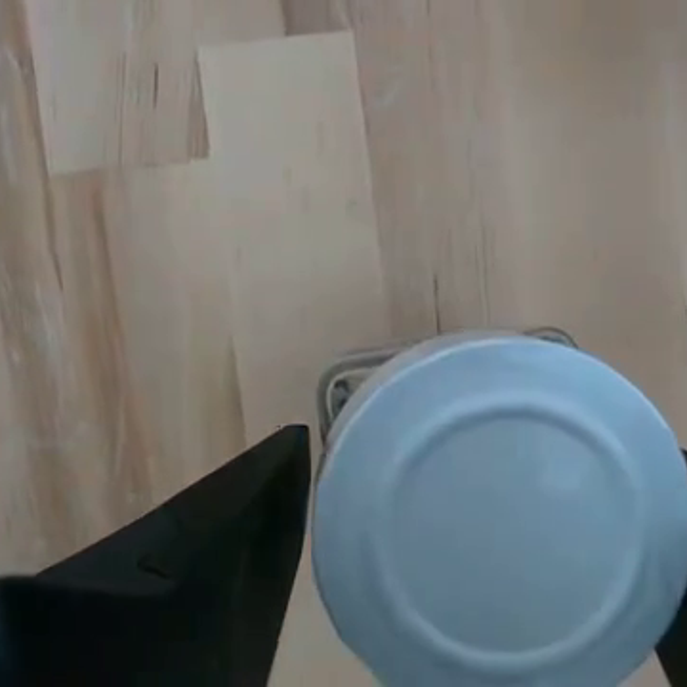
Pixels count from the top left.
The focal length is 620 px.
Measured at the fingertips, my distance to the white lid is 4 cm.
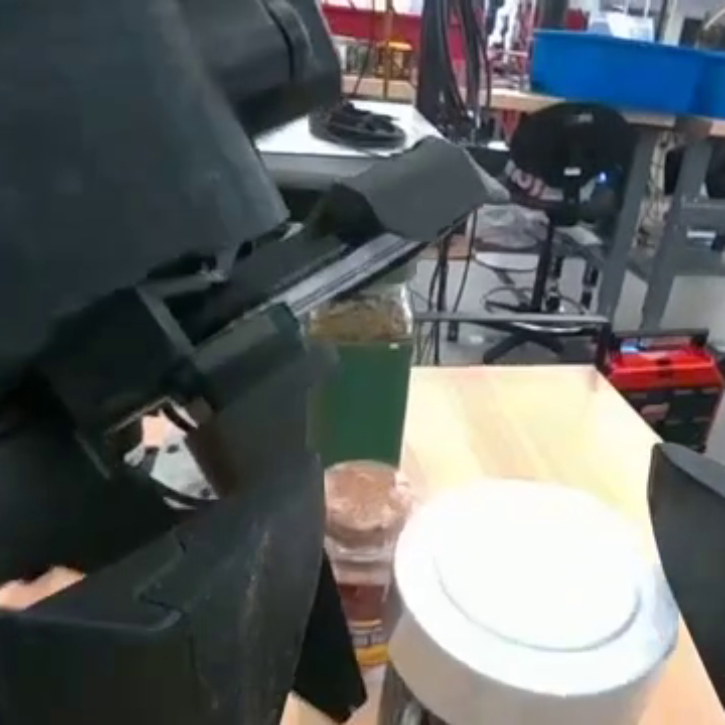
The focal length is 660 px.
Measured at the fingertips, my distance to the white-lidded jar at column 532, row 643 is 3 cm.
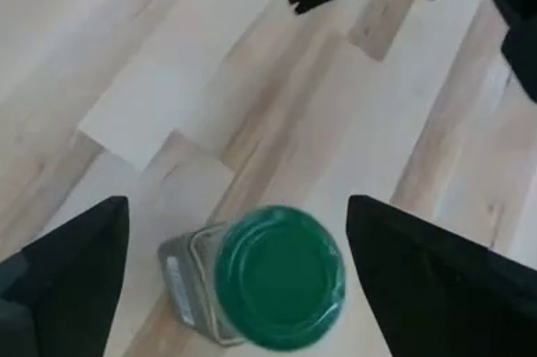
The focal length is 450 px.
Measured at the fingertips, my distance to the green lid is 3 cm.
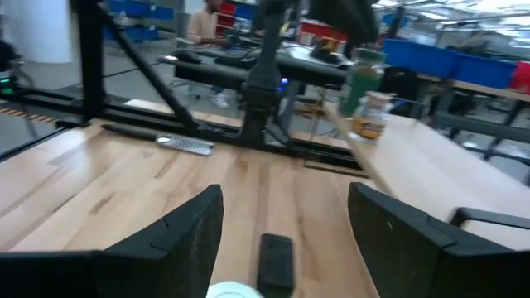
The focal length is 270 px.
Measured at the fingertips, my distance to the green-lidded jar is 35 cm.
